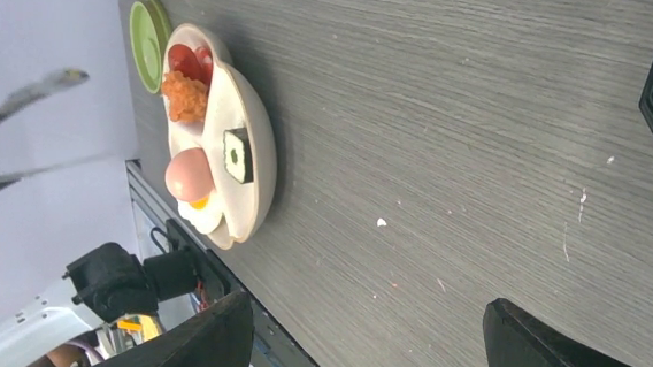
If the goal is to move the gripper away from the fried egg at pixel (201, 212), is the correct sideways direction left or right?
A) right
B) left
A)

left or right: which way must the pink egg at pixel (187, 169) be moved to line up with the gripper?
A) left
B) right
B)

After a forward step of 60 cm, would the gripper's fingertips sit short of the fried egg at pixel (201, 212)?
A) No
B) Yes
A)

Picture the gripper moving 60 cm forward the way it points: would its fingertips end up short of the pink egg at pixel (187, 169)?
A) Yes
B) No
B)

